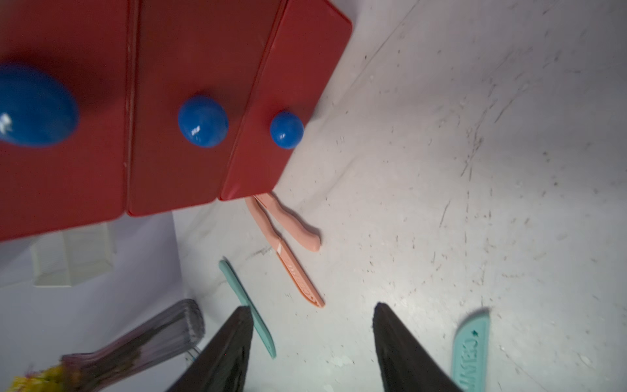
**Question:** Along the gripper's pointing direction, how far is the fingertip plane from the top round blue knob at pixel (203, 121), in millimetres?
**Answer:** Projected onto the approach axis, the distance from the fingertips to the top round blue knob at pixel (203, 121) comes to 85 mm.

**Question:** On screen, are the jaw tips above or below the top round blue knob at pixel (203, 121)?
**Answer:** The jaw tips appear below the top round blue knob at pixel (203, 121) in the frame.

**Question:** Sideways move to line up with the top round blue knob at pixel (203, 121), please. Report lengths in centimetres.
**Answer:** The horizontal offset in the image from the tool tip to the top round blue knob at pixel (203, 121) is 7.1 cm left.

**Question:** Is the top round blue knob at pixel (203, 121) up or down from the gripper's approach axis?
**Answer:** In the gripper frame, pointing straight at the top round blue knob at pixel (203, 121) requires the gripper to move up.

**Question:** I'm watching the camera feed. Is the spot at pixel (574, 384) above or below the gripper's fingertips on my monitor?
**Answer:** The spot at pixel (574, 384) appears below the gripper's fingertips in the picture.

